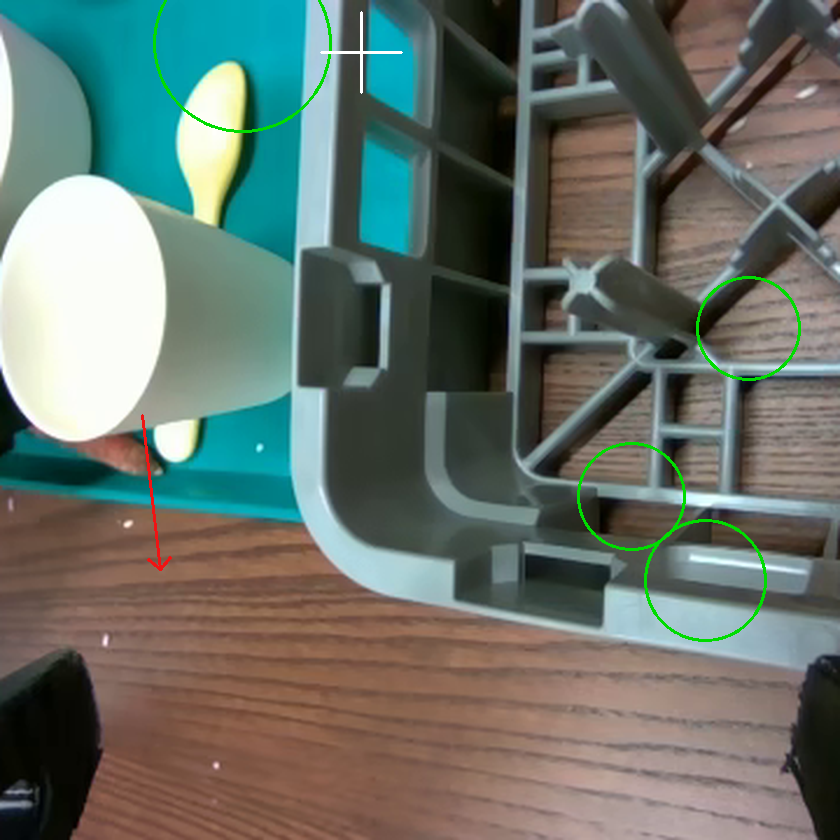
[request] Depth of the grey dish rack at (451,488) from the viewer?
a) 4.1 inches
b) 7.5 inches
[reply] b) 7.5 inches
